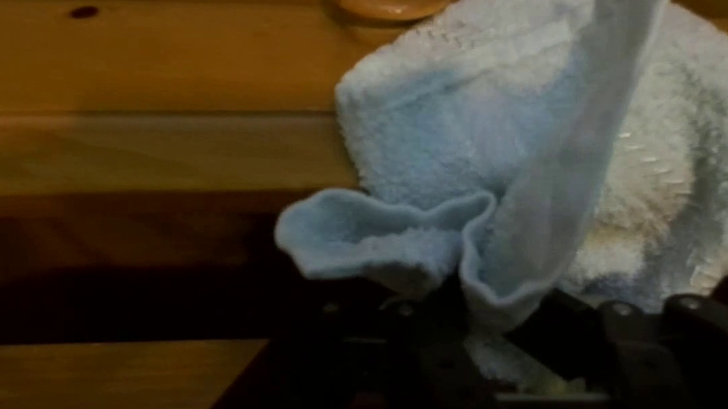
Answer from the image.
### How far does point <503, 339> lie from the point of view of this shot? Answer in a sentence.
From the lens, point <503, 339> is about 13.8 centimeters away.

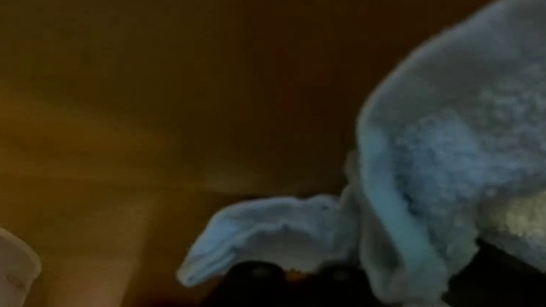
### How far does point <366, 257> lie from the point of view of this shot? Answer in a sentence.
From the lens, point <366, 257> is about 12.3 centimeters away.

